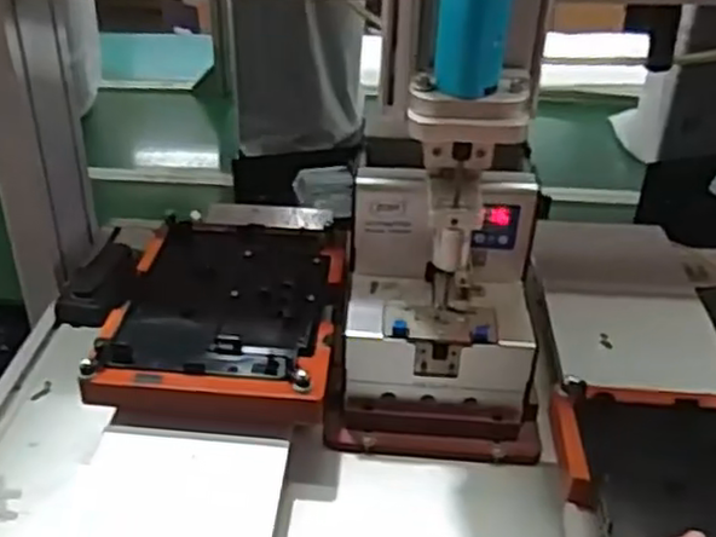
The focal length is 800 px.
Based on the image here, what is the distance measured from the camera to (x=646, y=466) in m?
0.460

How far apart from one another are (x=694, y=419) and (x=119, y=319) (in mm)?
375

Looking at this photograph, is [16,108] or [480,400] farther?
[16,108]

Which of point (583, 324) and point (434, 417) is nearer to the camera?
point (434, 417)

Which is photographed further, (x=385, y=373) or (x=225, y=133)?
(x=225, y=133)

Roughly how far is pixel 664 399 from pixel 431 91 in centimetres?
23.2

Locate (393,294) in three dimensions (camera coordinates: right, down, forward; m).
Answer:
(0.022, 0.019, 0.562)

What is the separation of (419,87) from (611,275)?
322 mm

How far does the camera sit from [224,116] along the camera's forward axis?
1.609 metres

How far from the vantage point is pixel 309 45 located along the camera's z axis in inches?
49.83

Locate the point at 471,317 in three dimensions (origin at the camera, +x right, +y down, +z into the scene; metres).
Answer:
(0.072, 0.033, 0.540)

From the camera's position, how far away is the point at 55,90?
0.660 meters

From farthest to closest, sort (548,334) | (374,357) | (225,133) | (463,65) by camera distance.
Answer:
1. (225,133)
2. (548,334)
3. (374,357)
4. (463,65)

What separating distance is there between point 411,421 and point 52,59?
1.352 ft

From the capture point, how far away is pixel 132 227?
31.37 inches

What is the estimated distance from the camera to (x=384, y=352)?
52.7 cm

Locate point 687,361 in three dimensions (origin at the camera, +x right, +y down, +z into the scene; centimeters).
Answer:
(23.2, 6.7, 59.4)

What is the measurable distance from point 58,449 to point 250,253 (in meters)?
0.211

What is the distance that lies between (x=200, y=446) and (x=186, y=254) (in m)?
0.191

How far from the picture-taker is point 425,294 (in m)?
0.563

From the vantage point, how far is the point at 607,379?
58.0 cm

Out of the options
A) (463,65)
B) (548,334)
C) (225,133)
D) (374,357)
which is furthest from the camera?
(225,133)

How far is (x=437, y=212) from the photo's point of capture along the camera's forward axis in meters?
0.482
